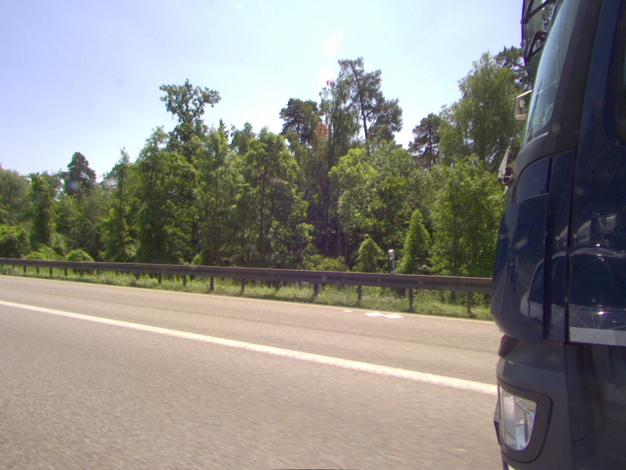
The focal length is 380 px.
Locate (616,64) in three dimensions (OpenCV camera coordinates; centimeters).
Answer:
(105, -56, 134)

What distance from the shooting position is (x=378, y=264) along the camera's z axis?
78.6 feet

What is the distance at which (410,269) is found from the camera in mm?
20031

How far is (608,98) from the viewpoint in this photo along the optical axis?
4.95ft

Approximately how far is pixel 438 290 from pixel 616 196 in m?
7.46

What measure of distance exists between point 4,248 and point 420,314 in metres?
47.3

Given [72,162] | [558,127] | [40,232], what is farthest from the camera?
[72,162]

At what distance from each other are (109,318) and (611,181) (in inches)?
337

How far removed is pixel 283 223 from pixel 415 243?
8908 mm

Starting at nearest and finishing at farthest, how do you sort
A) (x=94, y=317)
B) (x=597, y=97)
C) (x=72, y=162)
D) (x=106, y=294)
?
(x=597, y=97) < (x=94, y=317) < (x=106, y=294) < (x=72, y=162)

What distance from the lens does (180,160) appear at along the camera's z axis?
103ft

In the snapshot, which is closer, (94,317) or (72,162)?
(94,317)

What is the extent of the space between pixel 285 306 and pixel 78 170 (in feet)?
255

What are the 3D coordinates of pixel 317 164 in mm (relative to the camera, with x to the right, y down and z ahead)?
(351, -5478, 31260)

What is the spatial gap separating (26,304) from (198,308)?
442 cm

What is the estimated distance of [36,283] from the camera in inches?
572

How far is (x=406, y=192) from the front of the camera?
28810mm

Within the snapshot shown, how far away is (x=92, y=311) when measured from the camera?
8.67 meters

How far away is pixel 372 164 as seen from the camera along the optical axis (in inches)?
1123

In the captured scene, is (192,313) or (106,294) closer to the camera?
(192,313)

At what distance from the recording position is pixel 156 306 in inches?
372

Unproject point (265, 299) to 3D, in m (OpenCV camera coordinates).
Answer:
(-1.31, 1.70, 10.45)
